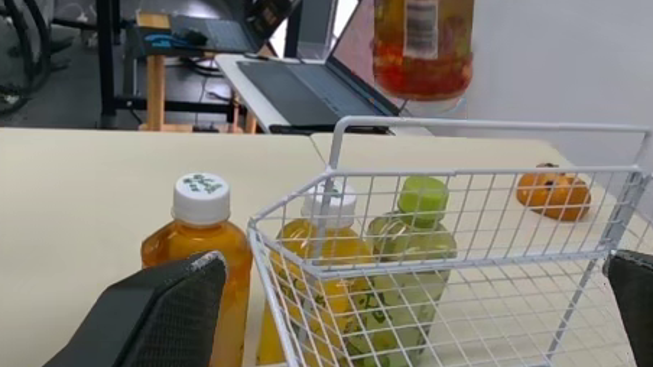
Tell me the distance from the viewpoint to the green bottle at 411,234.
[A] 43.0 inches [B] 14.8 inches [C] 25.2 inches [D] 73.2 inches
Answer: B
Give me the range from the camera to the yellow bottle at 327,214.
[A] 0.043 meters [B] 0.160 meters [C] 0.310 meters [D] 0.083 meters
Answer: C
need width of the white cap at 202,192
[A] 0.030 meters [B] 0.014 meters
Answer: A
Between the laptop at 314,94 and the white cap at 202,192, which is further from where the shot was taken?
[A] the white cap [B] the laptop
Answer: B
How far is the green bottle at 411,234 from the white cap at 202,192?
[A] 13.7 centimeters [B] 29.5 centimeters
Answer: A
